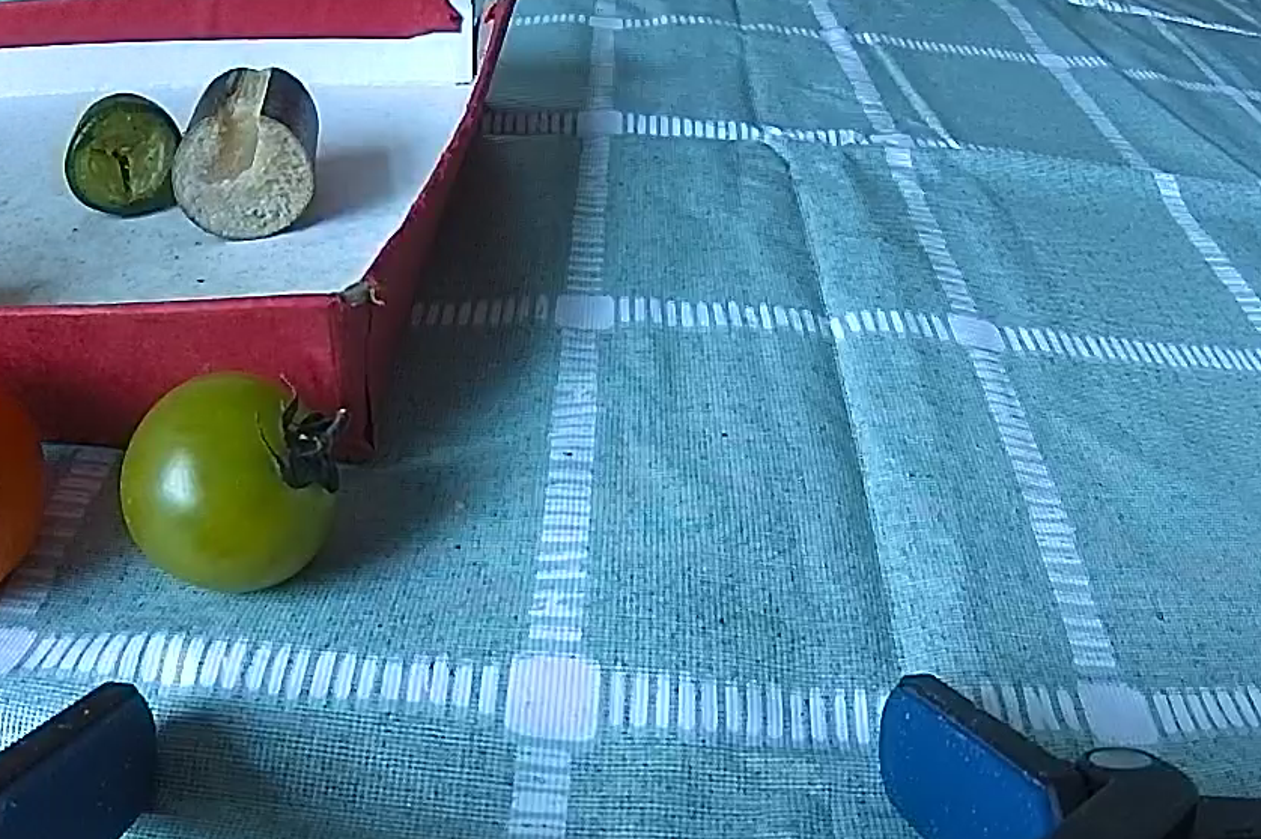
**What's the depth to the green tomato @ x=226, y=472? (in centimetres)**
It's 16.2 cm away.

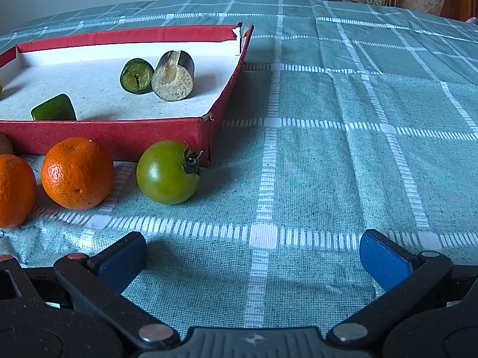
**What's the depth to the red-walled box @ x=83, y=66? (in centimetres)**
It's 33.8 cm away.

